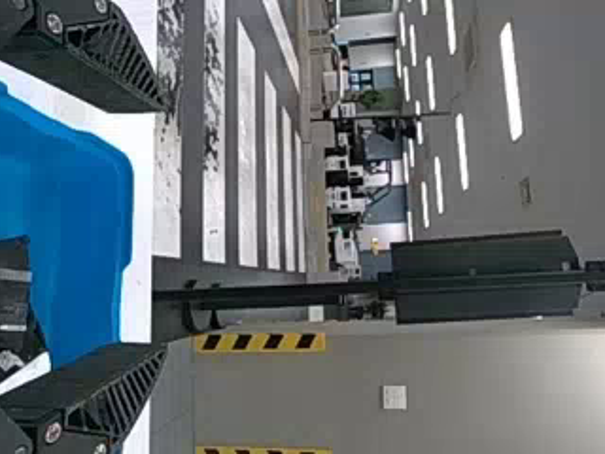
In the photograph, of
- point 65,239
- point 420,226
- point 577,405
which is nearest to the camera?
point 65,239

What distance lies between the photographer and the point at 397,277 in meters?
1.629

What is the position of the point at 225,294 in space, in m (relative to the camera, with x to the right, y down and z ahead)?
(-0.313, 0.276, 1.702)

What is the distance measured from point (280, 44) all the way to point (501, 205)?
3.552 meters

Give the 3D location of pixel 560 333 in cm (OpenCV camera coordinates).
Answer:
(137.2, 56.9, 212.4)

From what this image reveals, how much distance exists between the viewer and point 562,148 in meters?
3.305

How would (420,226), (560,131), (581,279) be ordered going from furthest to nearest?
(420,226)
(560,131)
(581,279)

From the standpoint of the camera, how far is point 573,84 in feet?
10.064

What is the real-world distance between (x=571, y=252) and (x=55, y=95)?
1746 millimetres

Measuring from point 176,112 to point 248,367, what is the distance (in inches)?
60.74

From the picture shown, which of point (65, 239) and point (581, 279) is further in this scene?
point (581, 279)

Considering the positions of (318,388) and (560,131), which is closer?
(318,388)

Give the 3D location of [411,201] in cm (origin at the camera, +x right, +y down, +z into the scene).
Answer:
(199.6, -46.9, 746.9)

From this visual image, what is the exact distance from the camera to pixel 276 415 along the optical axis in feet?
7.616

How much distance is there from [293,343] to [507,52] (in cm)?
389.3

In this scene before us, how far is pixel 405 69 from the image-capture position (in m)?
7.102

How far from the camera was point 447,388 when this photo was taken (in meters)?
2.191

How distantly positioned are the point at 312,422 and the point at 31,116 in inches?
90.30

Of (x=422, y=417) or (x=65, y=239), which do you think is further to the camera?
(x=422, y=417)

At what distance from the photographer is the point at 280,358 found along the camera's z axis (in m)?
2.364

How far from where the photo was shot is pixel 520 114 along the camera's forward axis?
13.536 ft

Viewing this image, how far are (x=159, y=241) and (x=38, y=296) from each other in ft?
5.969

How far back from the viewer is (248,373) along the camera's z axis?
2381 mm
